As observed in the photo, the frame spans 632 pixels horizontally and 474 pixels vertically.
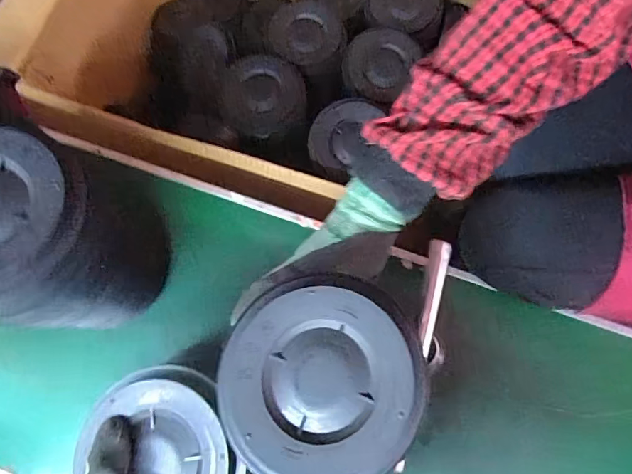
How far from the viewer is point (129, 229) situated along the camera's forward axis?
1.630ft

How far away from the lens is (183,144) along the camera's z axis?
0.577m

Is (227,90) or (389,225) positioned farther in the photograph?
(227,90)

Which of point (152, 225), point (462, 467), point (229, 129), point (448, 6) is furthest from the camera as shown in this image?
point (448, 6)

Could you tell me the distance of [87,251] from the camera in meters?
0.472

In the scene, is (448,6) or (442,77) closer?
(442,77)

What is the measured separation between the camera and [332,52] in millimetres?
636

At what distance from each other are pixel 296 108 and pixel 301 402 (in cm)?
44.2

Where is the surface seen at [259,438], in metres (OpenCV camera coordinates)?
(-0.032, 0.114, 0.261)

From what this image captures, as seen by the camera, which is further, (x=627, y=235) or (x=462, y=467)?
(x=462, y=467)

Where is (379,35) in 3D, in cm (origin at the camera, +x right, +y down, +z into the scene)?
(9.6, -30.1, 64.2)

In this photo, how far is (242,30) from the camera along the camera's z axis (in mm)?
650

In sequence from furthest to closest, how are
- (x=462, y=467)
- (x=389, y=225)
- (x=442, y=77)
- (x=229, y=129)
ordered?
(x=229, y=129) > (x=462, y=467) > (x=389, y=225) > (x=442, y=77)

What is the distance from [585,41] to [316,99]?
38.0 centimetres

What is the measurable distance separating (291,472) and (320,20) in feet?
2.020

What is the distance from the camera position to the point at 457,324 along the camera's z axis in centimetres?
46.8

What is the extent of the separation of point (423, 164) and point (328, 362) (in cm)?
15.4

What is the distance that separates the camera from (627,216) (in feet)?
1.285

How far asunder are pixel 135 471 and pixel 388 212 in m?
0.250

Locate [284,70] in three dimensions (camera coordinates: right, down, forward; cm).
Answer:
(-4.5, -23.8, 62.5)

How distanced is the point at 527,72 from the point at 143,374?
350 mm

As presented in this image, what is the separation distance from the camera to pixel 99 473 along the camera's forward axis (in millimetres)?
295

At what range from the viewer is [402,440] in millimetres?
255
